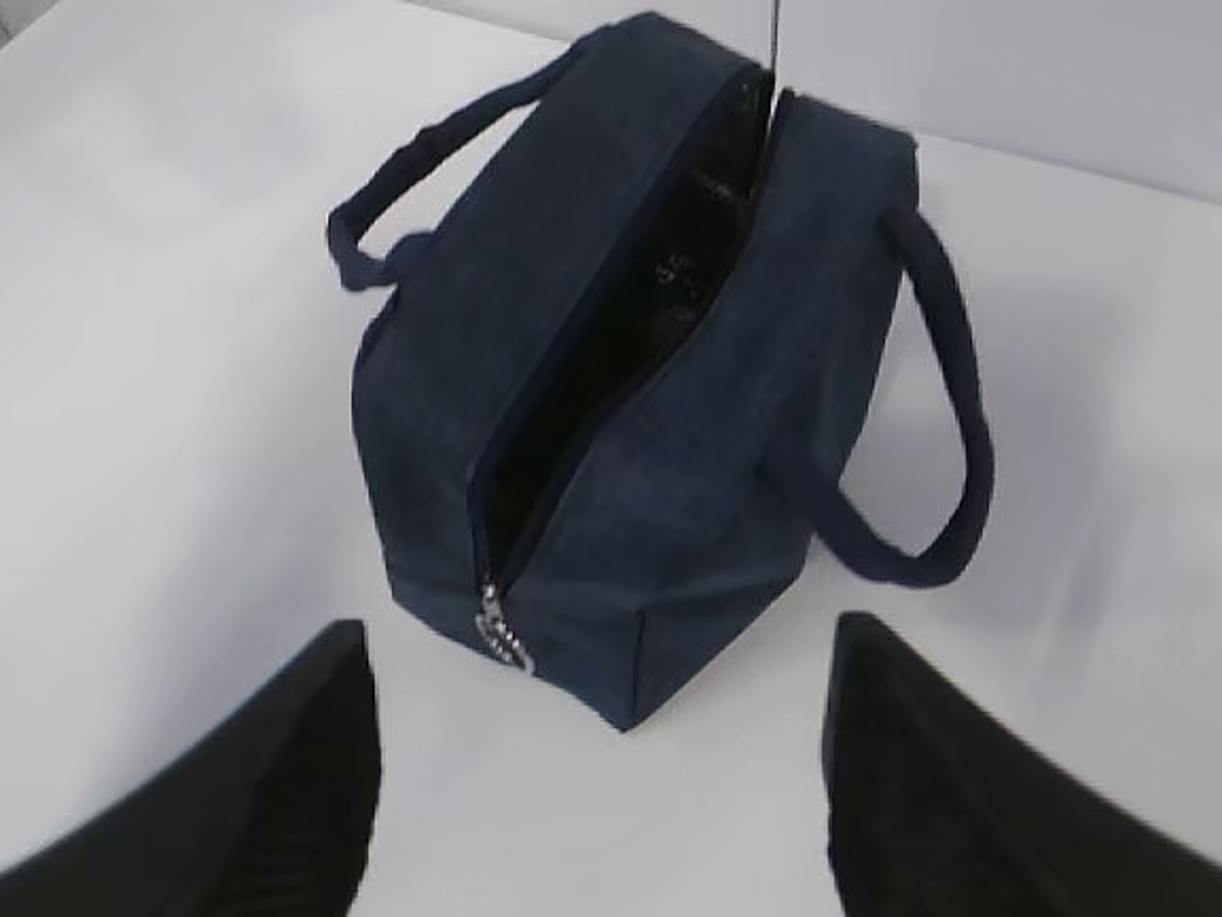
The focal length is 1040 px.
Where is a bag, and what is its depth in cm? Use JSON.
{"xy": [536, 375], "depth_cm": 32.8}
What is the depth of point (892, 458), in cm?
52.0
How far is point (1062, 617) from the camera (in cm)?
46.8
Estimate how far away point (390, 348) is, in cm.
33.7
